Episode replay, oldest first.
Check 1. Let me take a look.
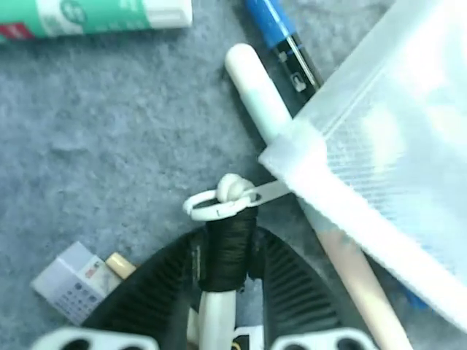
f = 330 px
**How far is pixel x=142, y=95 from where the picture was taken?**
0.115 m

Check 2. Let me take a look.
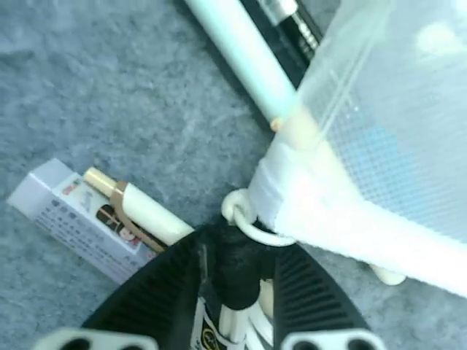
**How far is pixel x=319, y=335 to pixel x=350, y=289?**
0.067 m

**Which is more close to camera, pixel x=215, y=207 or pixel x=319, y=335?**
Pixel x=319, y=335

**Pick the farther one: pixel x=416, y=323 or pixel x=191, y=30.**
Pixel x=416, y=323

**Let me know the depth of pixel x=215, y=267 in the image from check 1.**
0.112 m

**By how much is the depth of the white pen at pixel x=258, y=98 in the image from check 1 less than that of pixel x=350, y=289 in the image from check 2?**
0.027 m

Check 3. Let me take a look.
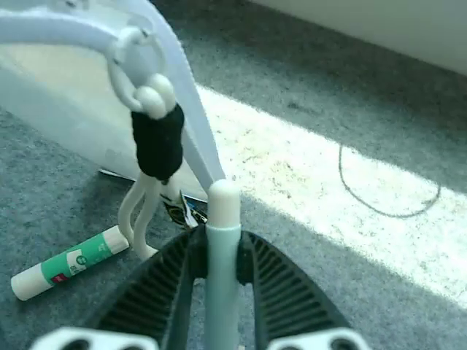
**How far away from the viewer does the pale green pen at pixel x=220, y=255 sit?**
0.119 m

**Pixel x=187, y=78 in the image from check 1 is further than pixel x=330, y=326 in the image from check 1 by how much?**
0.034 m

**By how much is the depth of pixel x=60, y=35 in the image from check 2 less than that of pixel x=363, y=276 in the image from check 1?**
0.024 m

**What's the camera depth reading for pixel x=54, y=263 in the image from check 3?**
0.238 m

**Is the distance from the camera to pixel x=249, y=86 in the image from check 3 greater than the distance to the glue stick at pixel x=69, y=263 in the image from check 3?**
Yes

